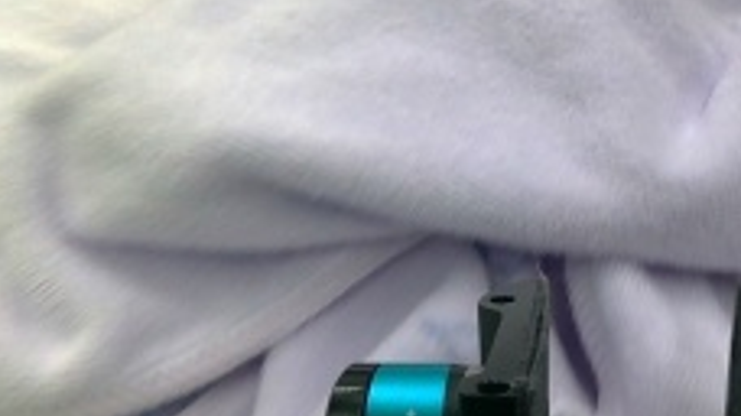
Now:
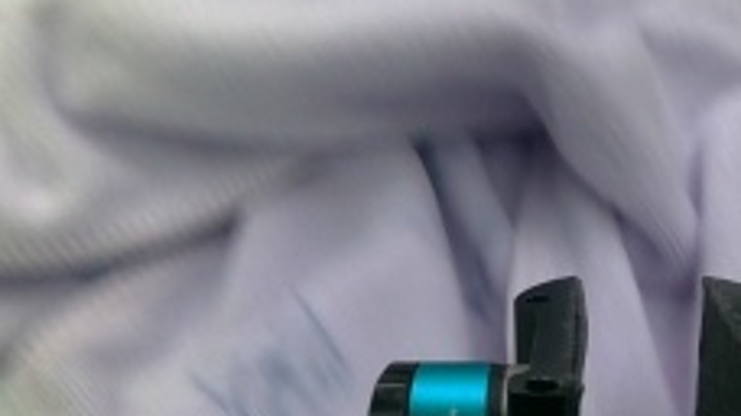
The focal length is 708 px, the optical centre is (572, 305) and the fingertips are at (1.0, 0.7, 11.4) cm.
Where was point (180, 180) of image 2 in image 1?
[211, 305]
